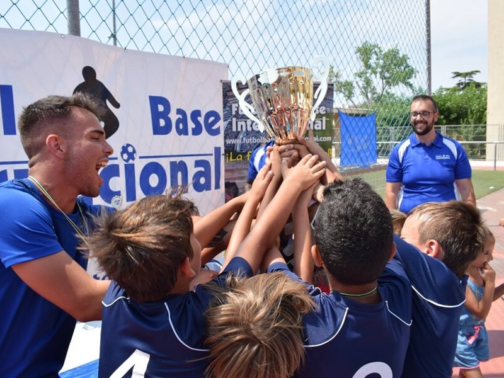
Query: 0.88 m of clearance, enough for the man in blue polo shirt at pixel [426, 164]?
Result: yes
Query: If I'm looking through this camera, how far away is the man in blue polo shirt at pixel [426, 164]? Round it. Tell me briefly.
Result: The depth is 4.1 m.
